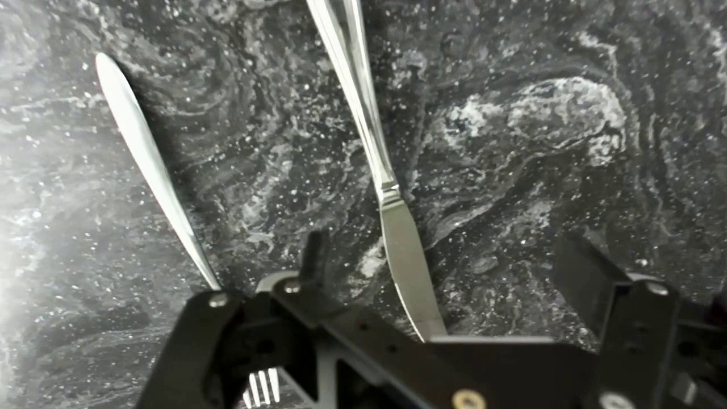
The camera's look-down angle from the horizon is 65 degrees.
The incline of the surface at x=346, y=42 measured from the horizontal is 3 degrees.
